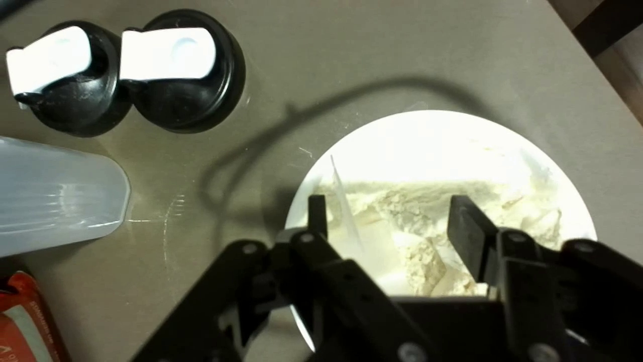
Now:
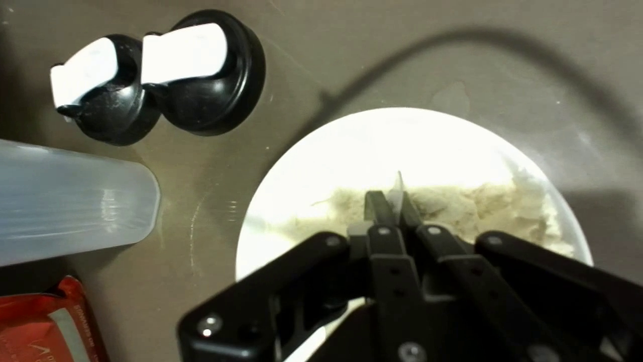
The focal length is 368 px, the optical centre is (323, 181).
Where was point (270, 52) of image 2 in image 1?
[250, 56]
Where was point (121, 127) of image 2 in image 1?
[87, 119]
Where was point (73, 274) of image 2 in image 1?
[24, 268]
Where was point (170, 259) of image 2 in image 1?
[140, 253]
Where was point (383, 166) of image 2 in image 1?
[368, 177]
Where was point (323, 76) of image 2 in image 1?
[302, 86]
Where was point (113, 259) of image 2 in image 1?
[73, 253]
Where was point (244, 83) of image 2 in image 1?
[226, 86]
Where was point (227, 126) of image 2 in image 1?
[207, 126]
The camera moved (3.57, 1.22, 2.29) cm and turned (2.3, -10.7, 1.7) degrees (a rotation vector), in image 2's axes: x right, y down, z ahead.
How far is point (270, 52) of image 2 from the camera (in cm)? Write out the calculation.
In image 1: (250, 56)
Lens distortion: small
Without the rotation = (250, 56) rotated by (-2.3, 10.7, -1.7) degrees = (317, 76)
Shift in x = 317 - 270 = 47 px
Pixels from centre = 317 - 323 = -6 px
Depth = (focal length * move right - pixels from centre * move ahead) / shift = (368 * 3.57 - (-6) * 2.29) / 47 = (1313.76 - (-13.74)) / 47 = 1327.5 / 47 = 28.2 cm
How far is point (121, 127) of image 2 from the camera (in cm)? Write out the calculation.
In image 1: (87, 119)
Lens distortion: small
Without the rotation = (87, 119) rotated by (-2.3, 10.7, -1.7) degrees = (174, 145)
Shift in x = 174 - 121 = 53 px
Pixels from centre = 174 - 323 = -149 px
Depth = (focal length * move right - pixels from centre * move ahead) / shift = (368 * 3.57 - (-149) * 2.29) / 53 = (1313.76 - (-341.21)) / 53 = 1654.97 / 53 = 31.2 cm
